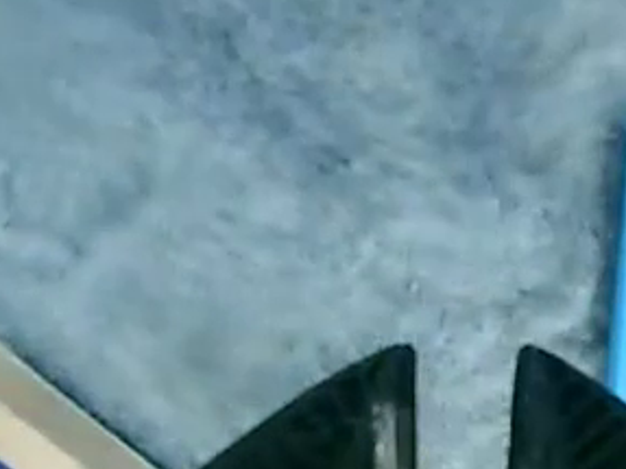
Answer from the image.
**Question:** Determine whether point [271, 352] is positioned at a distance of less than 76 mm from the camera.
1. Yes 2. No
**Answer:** 2

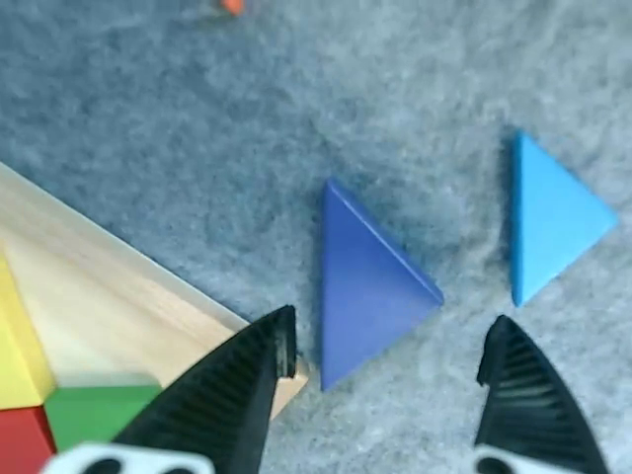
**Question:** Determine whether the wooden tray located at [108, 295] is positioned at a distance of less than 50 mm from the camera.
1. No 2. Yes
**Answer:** 1

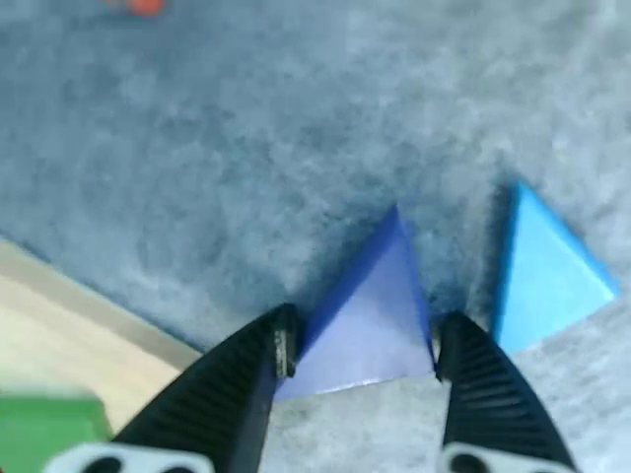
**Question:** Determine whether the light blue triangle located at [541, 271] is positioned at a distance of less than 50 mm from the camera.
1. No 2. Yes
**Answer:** 1

